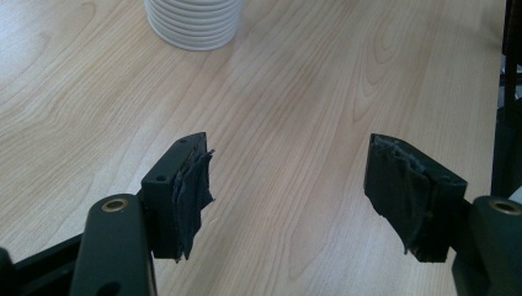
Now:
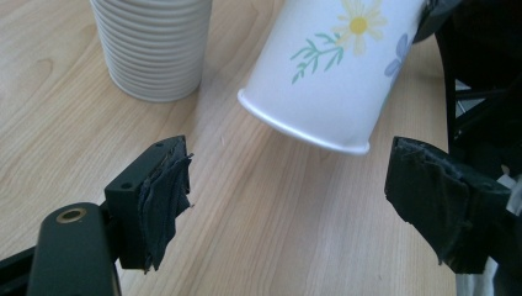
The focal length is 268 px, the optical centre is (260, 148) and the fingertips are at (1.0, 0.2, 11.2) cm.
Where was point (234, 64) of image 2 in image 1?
[271, 19]
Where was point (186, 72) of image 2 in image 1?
[222, 25]
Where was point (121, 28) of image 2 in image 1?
out of view
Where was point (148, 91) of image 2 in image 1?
[184, 40]
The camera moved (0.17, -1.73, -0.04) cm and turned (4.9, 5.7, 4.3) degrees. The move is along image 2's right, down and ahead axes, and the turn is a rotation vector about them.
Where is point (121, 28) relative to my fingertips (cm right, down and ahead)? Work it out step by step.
In image 1: out of view, so can't triangulate
Depth ~ 15.3 cm
Right of the camera ~ -8.1 cm
Down from the camera ~ -6.9 cm
Offset = (right, down, depth) - fingertips = (-8.1, -6.9, 15.3) - (1.0, 0.2, 11.2) = (-9.1, -7.1, 4.1) cm
Between the fingers? no
